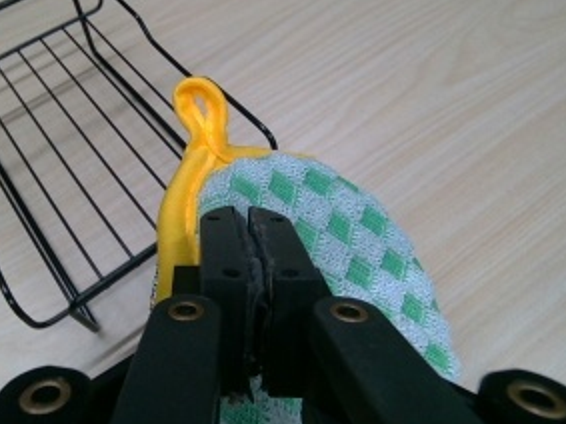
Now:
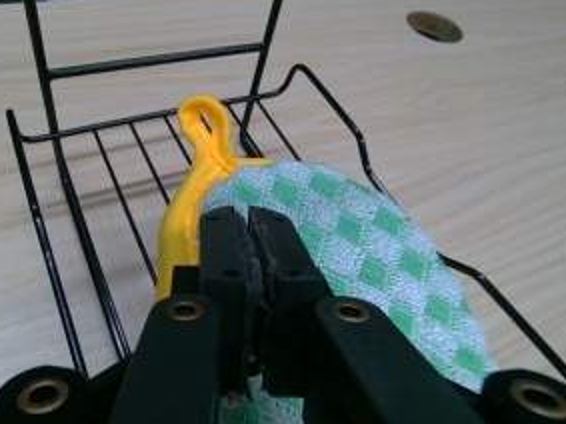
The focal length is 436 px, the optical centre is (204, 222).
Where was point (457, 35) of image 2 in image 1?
out of view
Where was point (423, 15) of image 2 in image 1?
out of view
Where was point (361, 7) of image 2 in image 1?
out of view
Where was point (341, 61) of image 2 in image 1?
out of view
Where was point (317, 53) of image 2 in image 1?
out of view
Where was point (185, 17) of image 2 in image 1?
out of view
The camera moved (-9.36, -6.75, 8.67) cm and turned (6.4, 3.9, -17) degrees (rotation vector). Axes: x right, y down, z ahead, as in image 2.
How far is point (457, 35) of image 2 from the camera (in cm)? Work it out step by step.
Match in image 1: out of view, so can't triangulate
Depth by eye ~ 37.0 cm
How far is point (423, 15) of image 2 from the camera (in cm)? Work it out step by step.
Match in image 1: out of view, so can't triangulate
Depth by eye ~ 38.3 cm
